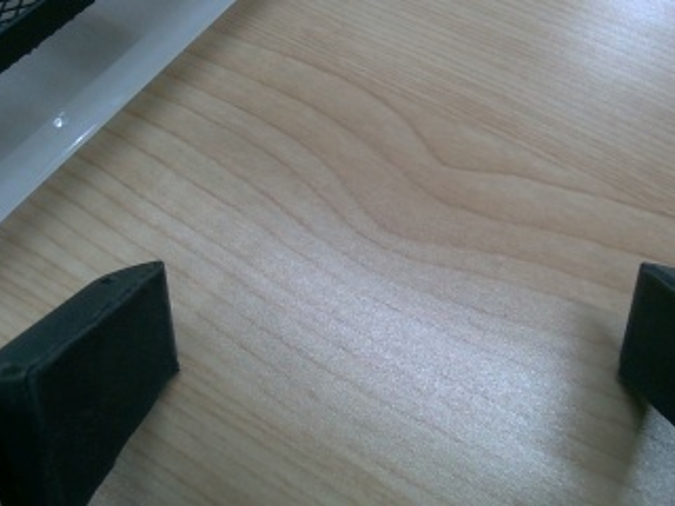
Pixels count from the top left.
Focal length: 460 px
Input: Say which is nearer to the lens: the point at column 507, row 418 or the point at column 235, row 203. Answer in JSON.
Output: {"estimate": "point at column 507, row 418"}
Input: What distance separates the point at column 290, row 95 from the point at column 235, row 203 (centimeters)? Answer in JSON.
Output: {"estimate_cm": 4.1}
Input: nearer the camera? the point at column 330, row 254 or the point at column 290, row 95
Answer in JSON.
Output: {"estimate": "point at column 330, row 254"}
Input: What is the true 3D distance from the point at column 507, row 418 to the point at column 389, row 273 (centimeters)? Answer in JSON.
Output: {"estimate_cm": 4.7}
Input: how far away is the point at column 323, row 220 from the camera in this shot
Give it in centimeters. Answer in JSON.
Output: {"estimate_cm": 13.3}
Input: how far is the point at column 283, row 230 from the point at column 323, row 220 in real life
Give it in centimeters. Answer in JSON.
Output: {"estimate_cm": 1.2}
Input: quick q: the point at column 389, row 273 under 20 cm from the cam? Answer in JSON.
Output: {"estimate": true}
